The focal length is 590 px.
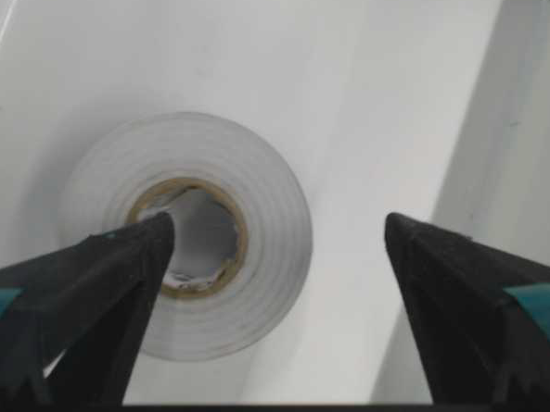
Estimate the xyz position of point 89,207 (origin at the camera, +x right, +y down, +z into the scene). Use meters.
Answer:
(-0.058, 0.001, 0.185)

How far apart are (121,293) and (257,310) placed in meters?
0.064

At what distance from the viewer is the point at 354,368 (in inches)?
8.08

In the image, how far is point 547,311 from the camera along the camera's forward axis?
0.308ft

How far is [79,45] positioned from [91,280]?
0.420ft

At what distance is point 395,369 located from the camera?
205 millimetres

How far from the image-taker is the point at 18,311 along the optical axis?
0.091m

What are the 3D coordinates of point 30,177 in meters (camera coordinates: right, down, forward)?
(-0.086, -0.010, 0.206)

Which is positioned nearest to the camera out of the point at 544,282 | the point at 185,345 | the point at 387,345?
the point at 544,282

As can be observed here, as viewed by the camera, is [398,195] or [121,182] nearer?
[121,182]

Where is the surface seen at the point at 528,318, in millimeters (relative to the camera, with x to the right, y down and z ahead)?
(40, 18, 92)

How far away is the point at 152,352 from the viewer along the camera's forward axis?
0.597 feet

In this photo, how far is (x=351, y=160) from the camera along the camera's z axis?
0.681 ft

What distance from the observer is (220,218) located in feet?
0.623

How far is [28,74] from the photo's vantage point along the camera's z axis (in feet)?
0.680

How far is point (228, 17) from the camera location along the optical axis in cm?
20.9

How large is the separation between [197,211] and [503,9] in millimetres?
130

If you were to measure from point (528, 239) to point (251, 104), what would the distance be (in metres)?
0.102

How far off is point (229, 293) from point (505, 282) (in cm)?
9.5

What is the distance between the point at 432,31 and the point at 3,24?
15.2cm

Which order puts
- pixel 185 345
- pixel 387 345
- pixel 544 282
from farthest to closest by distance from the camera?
1. pixel 387 345
2. pixel 185 345
3. pixel 544 282

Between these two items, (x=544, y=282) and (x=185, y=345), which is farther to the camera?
(x=185, y=345)

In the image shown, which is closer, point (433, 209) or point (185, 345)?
point (185, 345)
